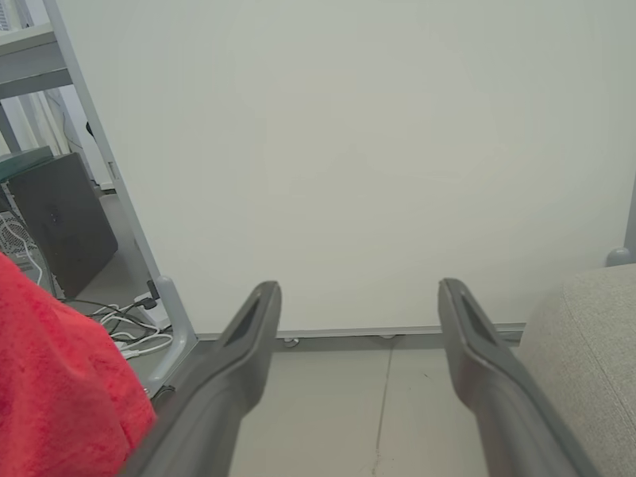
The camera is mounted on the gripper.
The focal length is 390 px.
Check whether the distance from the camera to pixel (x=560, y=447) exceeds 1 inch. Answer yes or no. Yes
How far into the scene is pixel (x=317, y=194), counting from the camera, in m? 0.759 metres
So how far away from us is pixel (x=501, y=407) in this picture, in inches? 2.6 inches
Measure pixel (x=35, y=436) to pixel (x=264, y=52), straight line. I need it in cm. 62.9 centimetres
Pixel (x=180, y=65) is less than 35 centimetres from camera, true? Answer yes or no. No
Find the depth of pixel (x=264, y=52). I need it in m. 0.674 metres
